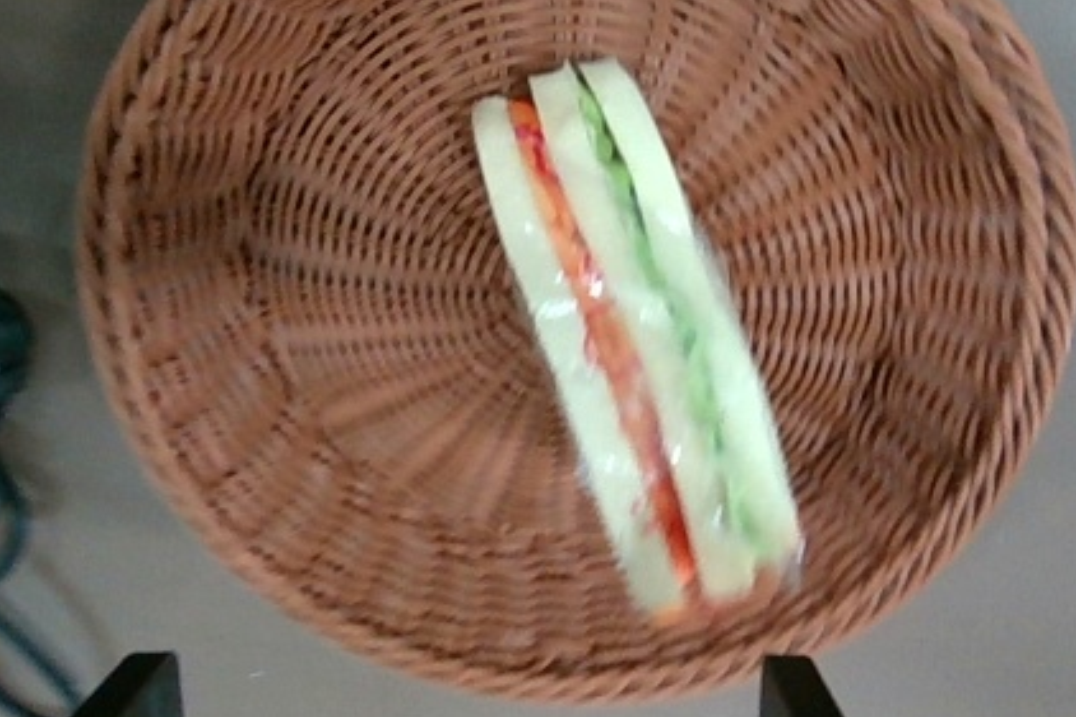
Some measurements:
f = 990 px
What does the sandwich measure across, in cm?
5.0 cm

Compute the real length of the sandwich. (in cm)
15.1 cm

